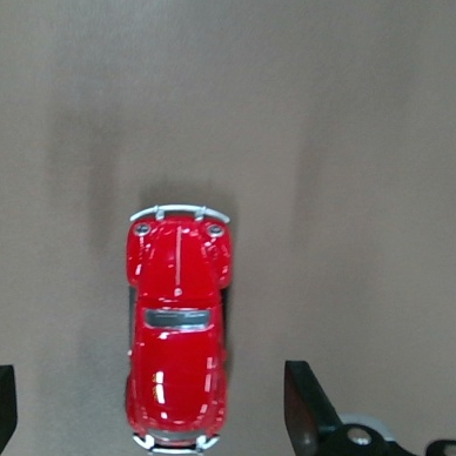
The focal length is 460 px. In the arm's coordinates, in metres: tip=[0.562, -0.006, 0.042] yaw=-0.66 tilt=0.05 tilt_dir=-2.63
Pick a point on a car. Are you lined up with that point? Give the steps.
Car: at (179, 248)
Where the gripper would land: (156, 348)
Error right in the image ≈ 0.011 m
Error up in the image ≈ 0.039 m
Image right, in the arm's axes = (cos(yaw), sin(yaw)) = (cos(-0.66), sin(-0.66)) = (0.790, -0.613)
Image up, in the arm's axes = (-sin(yaw), cos(yaw)) = (0.613, 0.790)
Move = error right × image right + error up × image up = 0.011 × (0.790, -0.613) + 0.039 × (0.613, 0.790) = (0.033, 0.024) m
Goal = tip + move = (0.562, -0.006) + (0.033, 0.024) = (0.595, 0.018) m
Distance to move = √(0.033² + 0.024²) = 0.041 m
Lined up (within 0.02 m)? 0.041 ≥ 0.02, so no
